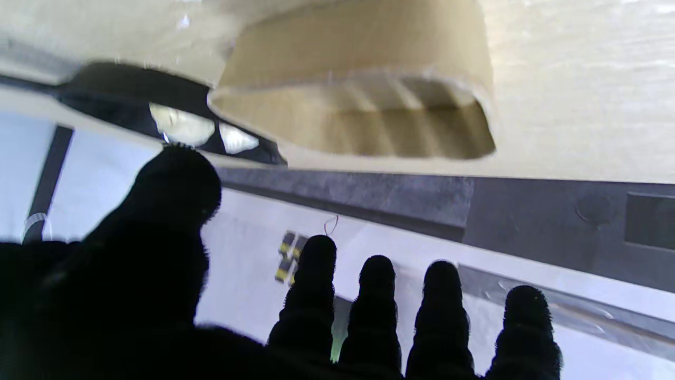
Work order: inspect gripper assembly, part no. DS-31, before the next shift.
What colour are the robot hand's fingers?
The fingers are black.
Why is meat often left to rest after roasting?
Resting helps the meat keep its juices when it is sliced.
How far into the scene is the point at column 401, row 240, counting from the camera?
It's about 434 mm away.
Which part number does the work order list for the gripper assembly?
The part number listed is DS-31.
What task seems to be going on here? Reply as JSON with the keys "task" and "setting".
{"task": "a robot hand reaching near items on a table, perhaps to handle them", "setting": "tabletop"}
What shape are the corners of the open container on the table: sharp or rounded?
The container's corners are rounded.
